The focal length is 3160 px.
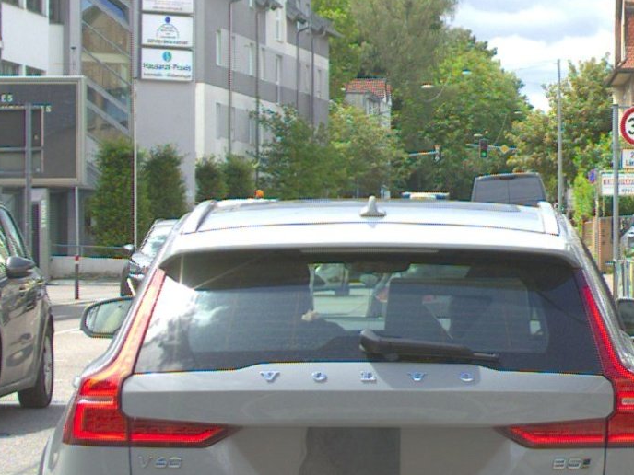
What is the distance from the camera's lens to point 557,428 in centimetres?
786

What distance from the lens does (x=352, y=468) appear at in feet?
26.1

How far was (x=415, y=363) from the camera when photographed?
9.74 metres

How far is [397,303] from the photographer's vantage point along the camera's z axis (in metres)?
8.80

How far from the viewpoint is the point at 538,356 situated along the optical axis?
9.56 m
